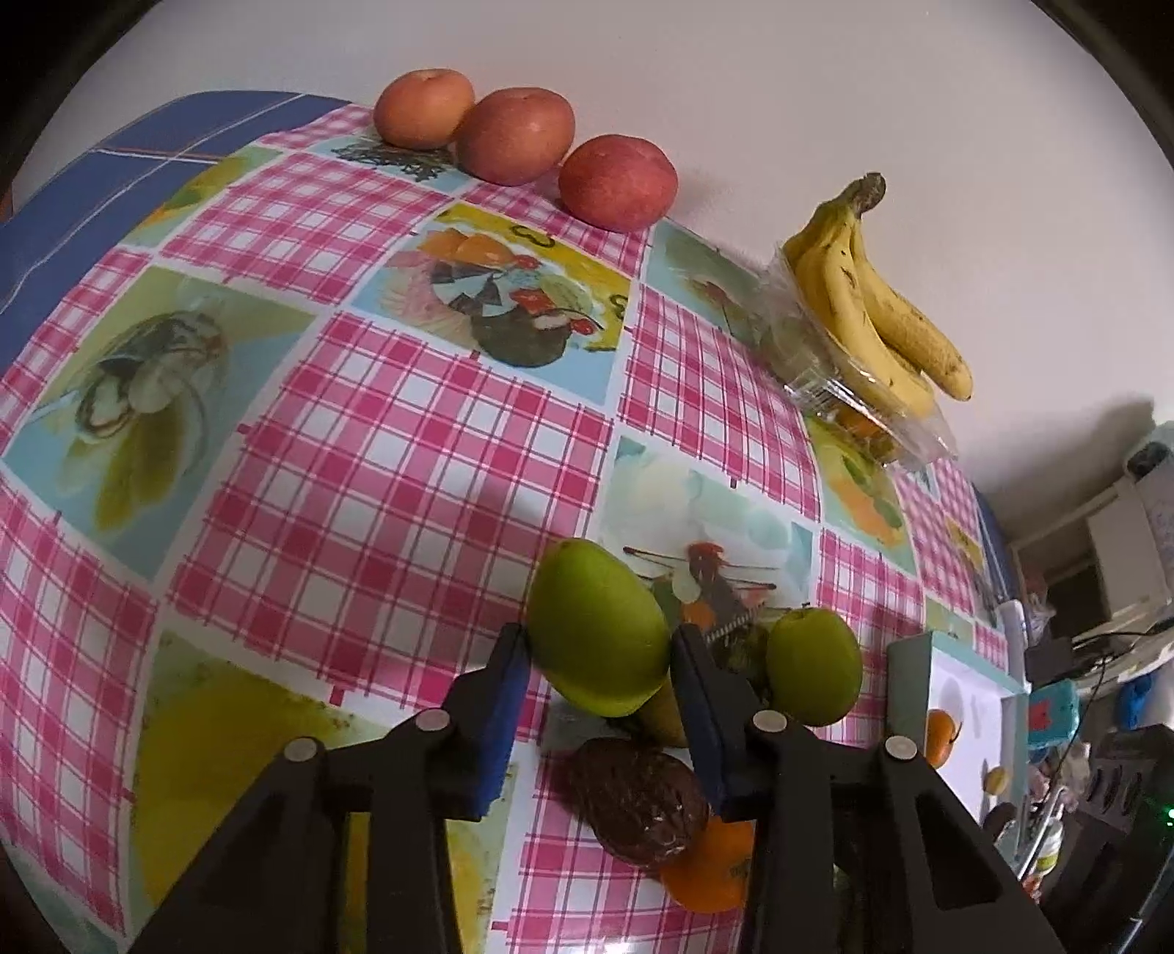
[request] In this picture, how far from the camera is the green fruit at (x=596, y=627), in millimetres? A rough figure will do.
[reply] 104 mm
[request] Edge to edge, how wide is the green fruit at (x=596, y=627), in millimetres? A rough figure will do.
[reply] 44 mm
